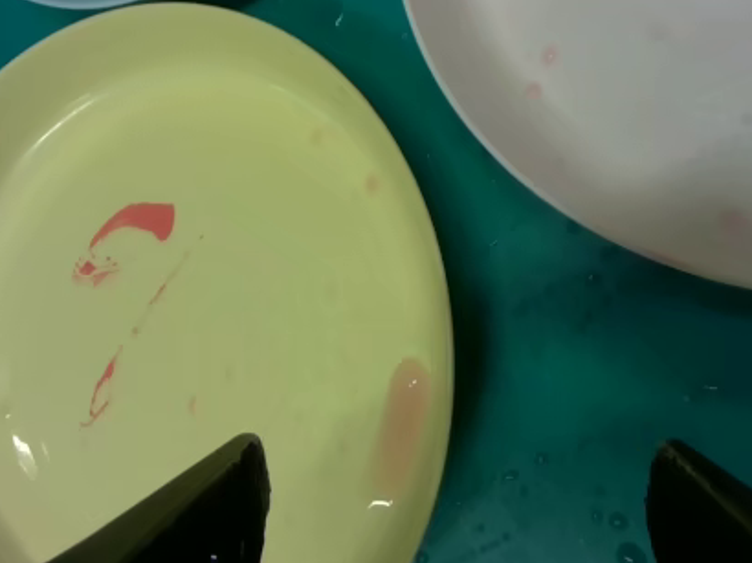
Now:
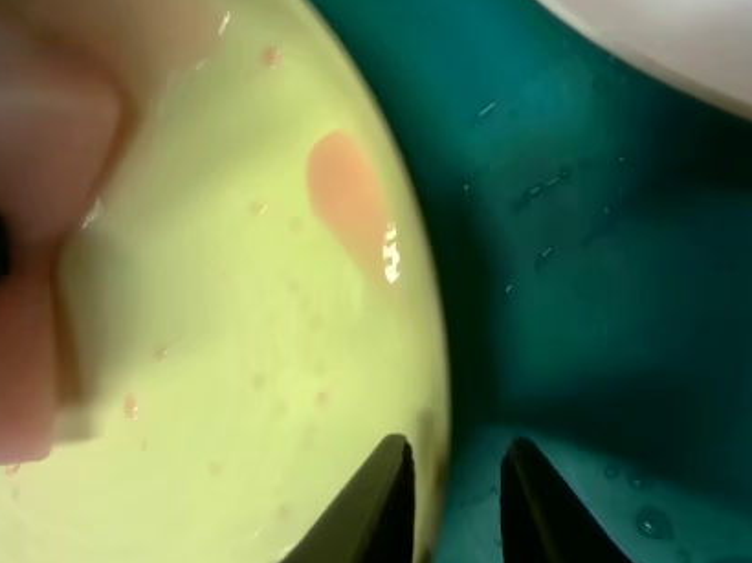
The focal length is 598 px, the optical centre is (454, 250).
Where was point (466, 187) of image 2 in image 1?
[479, 300]
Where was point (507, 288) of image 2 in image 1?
[511, 375]
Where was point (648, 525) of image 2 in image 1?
[628, 559]
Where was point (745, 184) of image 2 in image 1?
[677, 296]
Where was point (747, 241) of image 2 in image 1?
[682, 336]
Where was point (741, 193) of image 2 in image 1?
[675, 302]
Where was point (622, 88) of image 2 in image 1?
[588, 230]
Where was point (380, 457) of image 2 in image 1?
on the gripper
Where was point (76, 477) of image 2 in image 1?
hidden
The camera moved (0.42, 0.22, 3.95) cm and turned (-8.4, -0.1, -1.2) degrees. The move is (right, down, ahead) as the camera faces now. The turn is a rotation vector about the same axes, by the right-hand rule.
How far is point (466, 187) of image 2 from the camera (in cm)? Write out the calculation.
Same point in image 1: (479, 300)
Lens distortion: small
Without the rotation = (479, 300) rotated by (8.4, 0.1, 1.2) degrees = (480, 213)
Parallax in y = 213 - 187 = 26 px
Pixels from centre = 213 - 250 = -37 px
Depth = (focal length · move down - pixels from centre · move ahead) / parallax = (598 · 0.22 - (-37) · 3.95) / 26 = (131.56 - (-146.15)) / 26 = 277.71 / 26 = 10.7 cm
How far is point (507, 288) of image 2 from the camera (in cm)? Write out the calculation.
Same point in image 1: (511, 375)
Lens distortion: small
Without the rotation = (511, 375) rotated by (8.4, 0.1, 1.2) degrees = (509, 287)
Parallax in x = 509 - 507 = 2 px, too small to triangulate
Depth by eye ≈ 10.7 cm
